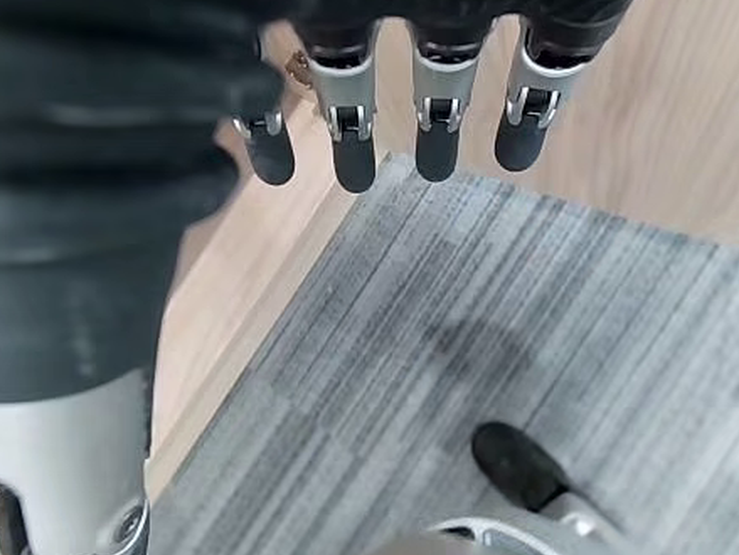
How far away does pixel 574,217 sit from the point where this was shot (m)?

about 0.622 metres

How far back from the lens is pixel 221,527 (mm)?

about 629 millimetres

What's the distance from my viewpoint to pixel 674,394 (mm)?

about 559 millimetres

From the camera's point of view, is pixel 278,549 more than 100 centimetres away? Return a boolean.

false

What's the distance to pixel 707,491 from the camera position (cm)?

about 53.1 centimetres

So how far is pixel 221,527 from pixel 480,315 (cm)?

about 40.5 centimetres

